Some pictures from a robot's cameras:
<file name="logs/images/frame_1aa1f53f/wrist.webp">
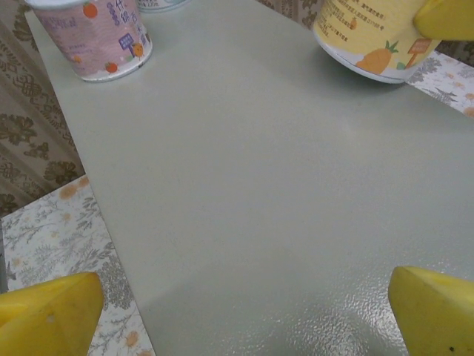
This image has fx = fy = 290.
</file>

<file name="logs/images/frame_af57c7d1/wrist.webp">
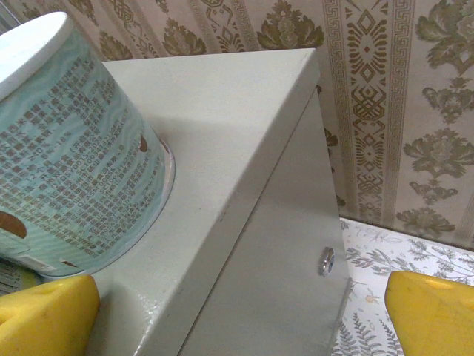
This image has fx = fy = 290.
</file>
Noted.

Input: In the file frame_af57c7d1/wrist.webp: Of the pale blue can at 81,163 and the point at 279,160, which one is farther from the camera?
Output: the point at 279,160
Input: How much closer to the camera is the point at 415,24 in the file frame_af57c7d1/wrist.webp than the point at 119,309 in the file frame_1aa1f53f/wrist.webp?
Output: 26.2 centimeters
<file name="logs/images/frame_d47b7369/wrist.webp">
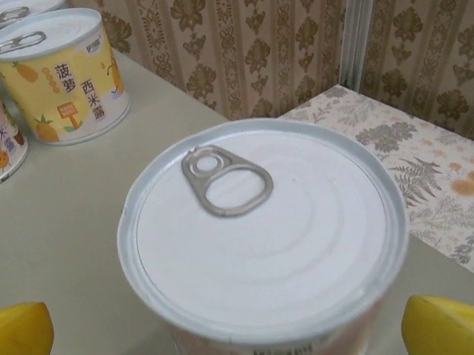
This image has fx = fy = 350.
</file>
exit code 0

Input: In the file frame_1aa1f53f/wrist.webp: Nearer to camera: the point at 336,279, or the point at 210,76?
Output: the point at 336,279
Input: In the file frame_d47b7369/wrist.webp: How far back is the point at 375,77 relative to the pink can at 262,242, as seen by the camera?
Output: 81.9 centimeters
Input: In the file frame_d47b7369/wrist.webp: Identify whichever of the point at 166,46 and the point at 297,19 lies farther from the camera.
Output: the point at 297,19
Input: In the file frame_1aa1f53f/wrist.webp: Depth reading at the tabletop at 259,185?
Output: 16.1 centimeters
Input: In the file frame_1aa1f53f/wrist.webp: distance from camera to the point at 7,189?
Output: 61.0 centimeters
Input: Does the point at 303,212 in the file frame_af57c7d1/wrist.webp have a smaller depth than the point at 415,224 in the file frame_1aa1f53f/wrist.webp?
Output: no
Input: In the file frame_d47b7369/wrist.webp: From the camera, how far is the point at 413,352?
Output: 9.2 centimeters
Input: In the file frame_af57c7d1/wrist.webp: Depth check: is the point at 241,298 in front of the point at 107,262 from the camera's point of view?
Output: no
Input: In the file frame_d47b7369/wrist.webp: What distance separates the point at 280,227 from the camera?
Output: 8.8 centimeters
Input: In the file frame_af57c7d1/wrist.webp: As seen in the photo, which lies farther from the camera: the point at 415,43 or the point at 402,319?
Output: the point at 415,43
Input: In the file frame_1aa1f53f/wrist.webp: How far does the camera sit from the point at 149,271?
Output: 14.1 centimeters
